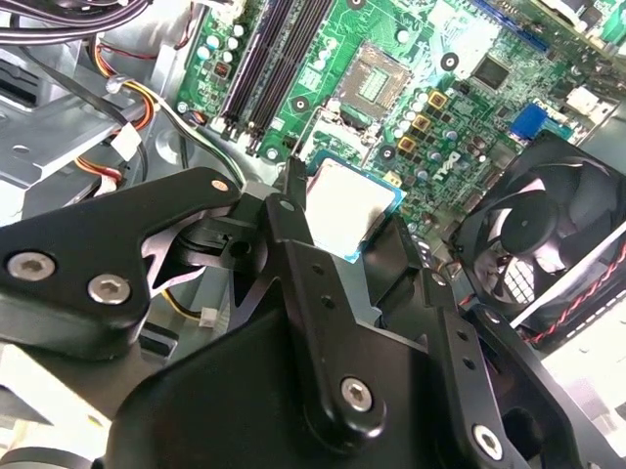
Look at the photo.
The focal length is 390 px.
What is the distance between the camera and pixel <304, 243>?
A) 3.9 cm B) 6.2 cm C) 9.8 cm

C)

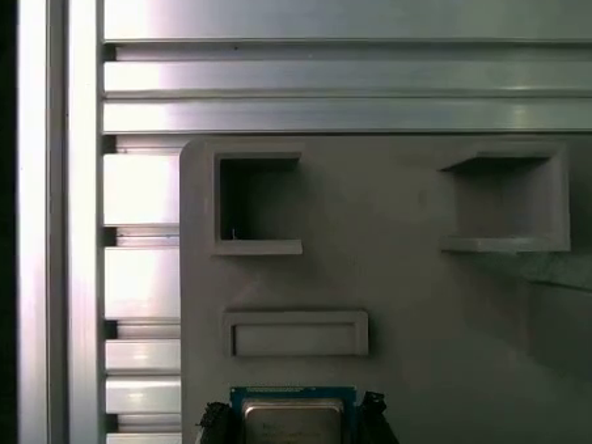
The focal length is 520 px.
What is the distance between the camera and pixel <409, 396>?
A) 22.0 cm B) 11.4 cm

A)

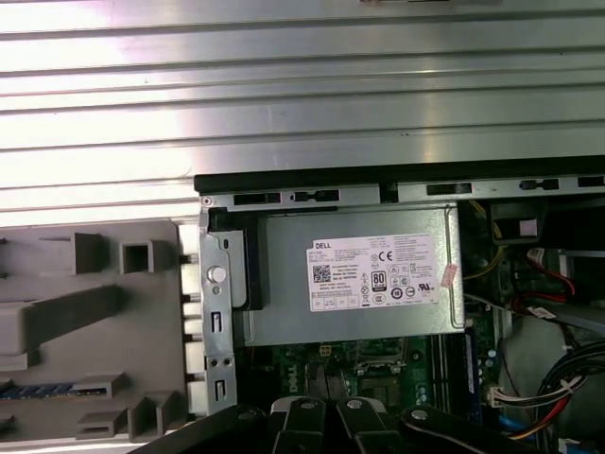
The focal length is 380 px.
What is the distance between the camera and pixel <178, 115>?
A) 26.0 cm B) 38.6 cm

B)

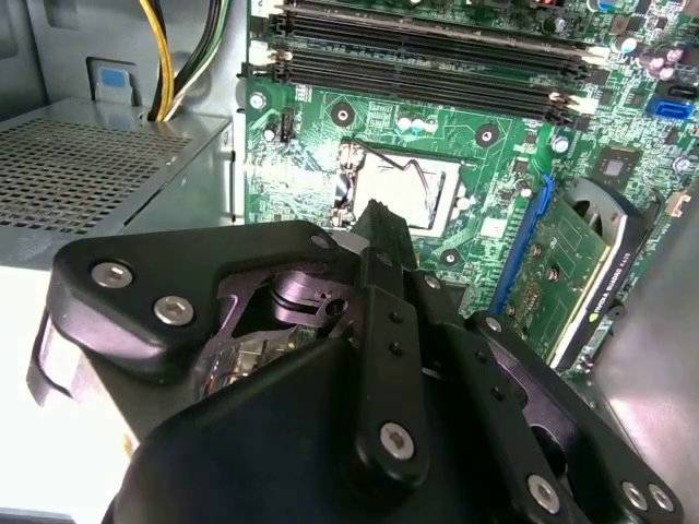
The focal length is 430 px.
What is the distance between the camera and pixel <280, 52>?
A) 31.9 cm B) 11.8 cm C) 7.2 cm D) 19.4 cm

D)

